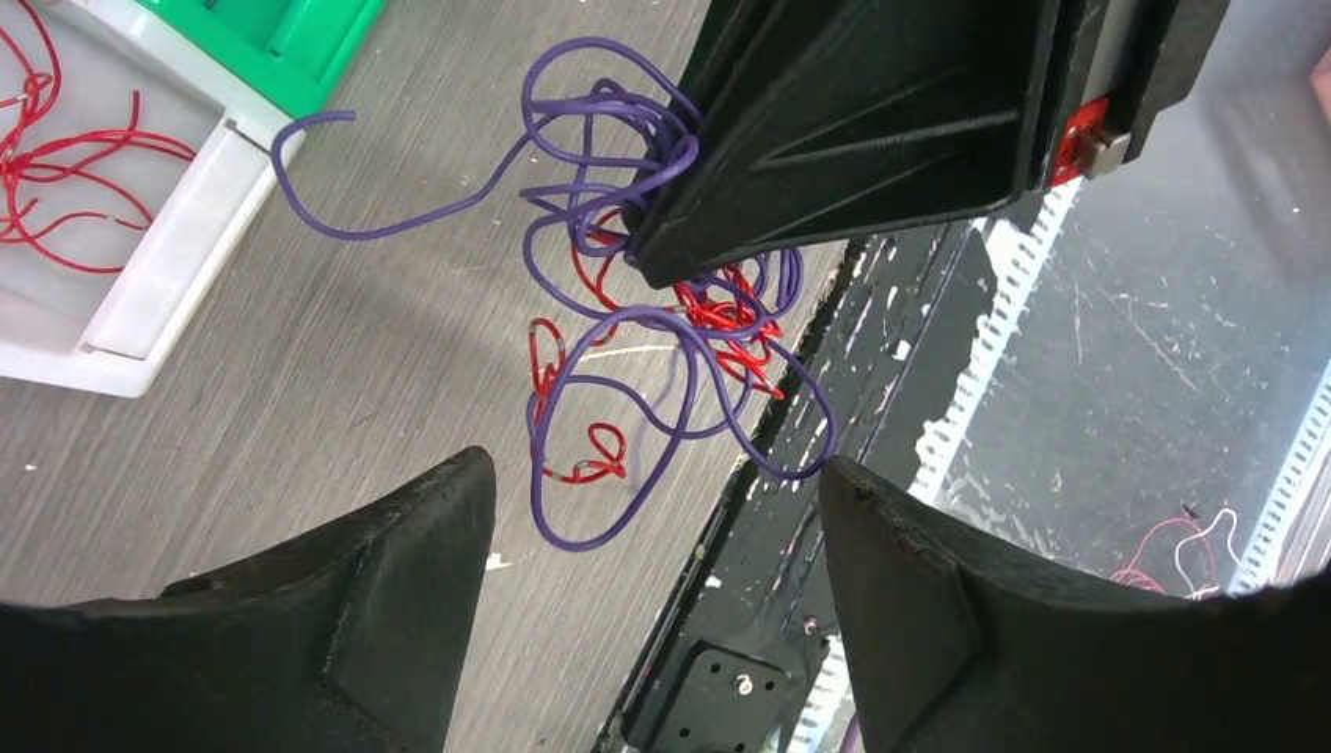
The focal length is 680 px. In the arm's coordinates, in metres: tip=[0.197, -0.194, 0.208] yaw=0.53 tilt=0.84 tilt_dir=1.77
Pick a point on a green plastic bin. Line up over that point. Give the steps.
Green plastic bin: pixel (284, 43)
Spot straight below the gripper: (521, 381)
Error right in the picture ≈ -0.090 m
Error up in the picture ≈ 0.129 m
Picture right, in the arm's axes = (cos(yaw), sin(yaw)) = (cos(0.53), sin(0.53)) = (0.863, 0.506)
Picture up, in the arm's axes = (-sin(yaw), cos(yaw)) = (-0.506, 0.863)
Move = error right × picture right + error up × picture up = -0.090 × (0.863, 0.506) + 0.129 × (-0.506, 0.863) = (-0.143, 0.066) m
Goal = tip + move = (0.197, -0.194) + (-0.143, 0.066) = (0.054, -0.128) m
Length of the move = √((-0.143)² + 0.066²) = 0.157 m
Lined up before moving (within 0.02 m)? 0.157 ≥ 0.02, so no
